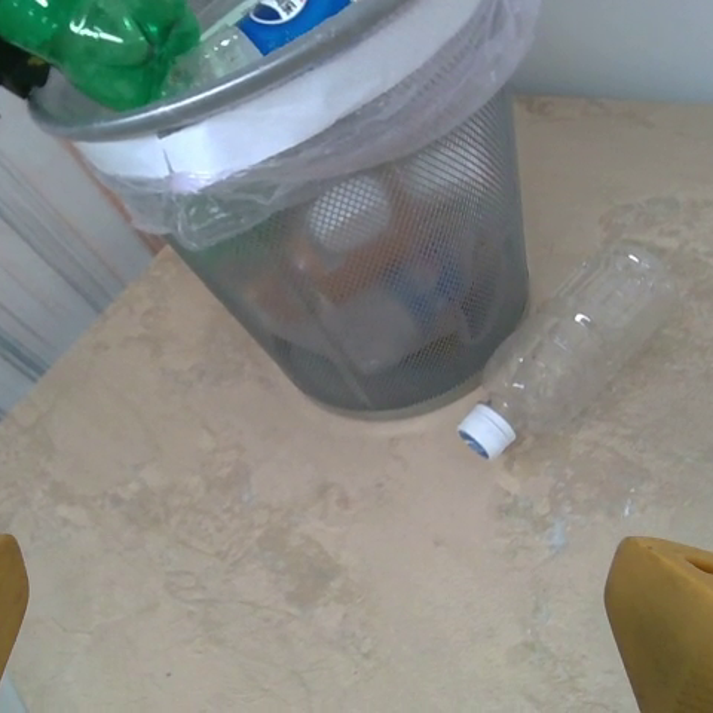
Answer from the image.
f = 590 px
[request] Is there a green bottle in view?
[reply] Yes
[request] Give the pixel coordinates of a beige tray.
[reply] Not in the image
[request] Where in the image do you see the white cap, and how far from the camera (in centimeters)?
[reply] <487, 431>, 35.4 cm
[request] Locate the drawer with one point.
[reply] Not in the image
